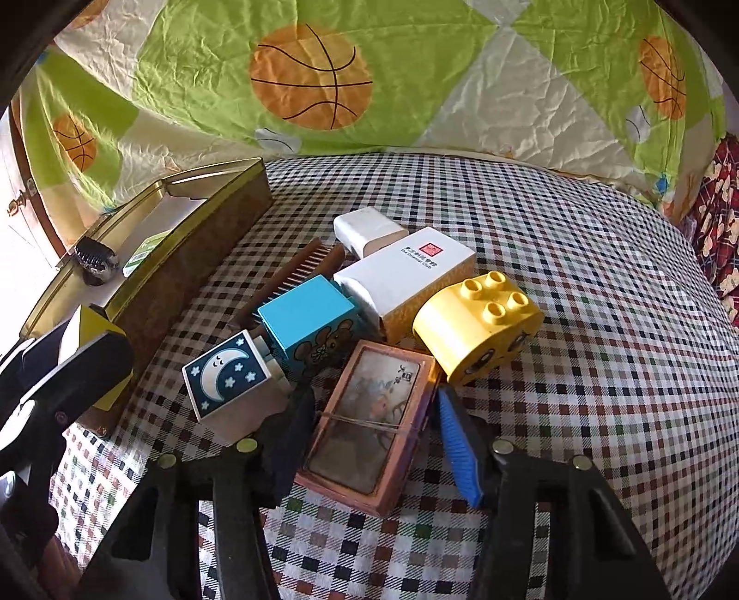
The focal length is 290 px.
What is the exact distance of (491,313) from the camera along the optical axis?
10.8 centimetres

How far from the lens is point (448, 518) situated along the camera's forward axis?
9.1 centimetres

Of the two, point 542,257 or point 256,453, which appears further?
point 542,257

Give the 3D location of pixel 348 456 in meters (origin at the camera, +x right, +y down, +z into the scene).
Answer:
(-0.009, 0.051, 0.096)

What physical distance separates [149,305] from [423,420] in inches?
6.93

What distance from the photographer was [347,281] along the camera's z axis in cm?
14.6

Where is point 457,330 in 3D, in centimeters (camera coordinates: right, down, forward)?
(3.4, 0.5, 11.0)

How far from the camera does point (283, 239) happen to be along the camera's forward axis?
223mm

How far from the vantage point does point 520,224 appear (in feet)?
0.74

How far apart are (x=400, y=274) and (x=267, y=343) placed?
7.6cm

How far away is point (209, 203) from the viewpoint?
18.1 centimetres

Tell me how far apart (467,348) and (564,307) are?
0.361ft

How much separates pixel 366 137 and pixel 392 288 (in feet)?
0.94

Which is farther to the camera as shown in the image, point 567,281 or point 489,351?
point 567,281

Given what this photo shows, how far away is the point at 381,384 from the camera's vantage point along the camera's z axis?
11.4 centimetres

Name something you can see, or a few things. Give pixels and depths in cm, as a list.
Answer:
- white carton (407, 273): 14.9 cm
- brown framed picture box (370, 425): 10.4 cm
- white charger (365, 229): 18.7 cm
- blue bear block (305, 319): 12.4 cm
- yellow studded brick (481, 323): 10.8 cm
- moon-print block (227, 374): 10.3 cm

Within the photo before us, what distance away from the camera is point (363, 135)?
31.8cm

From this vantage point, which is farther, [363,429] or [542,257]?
[542,257]
